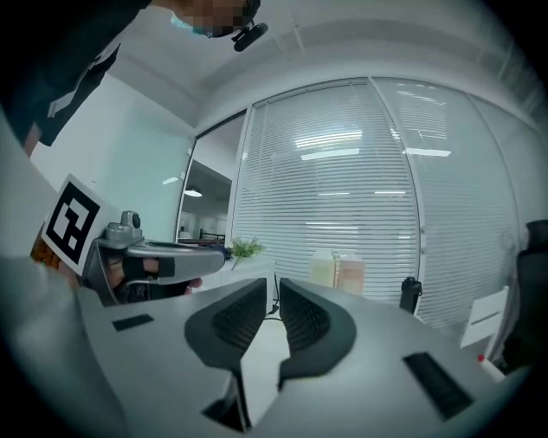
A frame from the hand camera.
**I want the one farther from the camera, the spot at pixel <206, 160> or the spot at pixel <265, 100>.**
The spot at pixel <206, 160>

**does the spot at pixel <372, 219> exceed 40 centimetres in distance from the camera**
Yes

**Please determine how far apart the spot at pixel <220, 141> and the spot at pixel <364, 281> are. Use centimeters.**
233.9 centimetres

